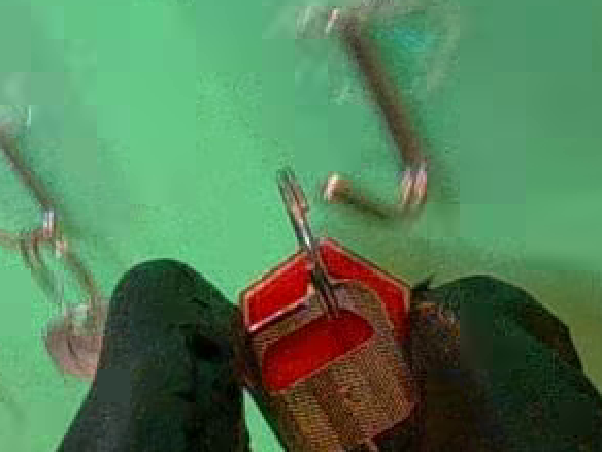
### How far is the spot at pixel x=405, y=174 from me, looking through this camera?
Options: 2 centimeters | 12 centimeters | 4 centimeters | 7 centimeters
12 centimeters

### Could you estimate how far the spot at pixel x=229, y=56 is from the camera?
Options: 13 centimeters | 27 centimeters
13 centimeters

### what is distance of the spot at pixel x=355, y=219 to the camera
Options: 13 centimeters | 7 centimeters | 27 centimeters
13 centimeters

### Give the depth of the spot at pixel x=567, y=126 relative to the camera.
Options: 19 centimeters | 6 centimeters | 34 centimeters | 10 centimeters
10 centimeters

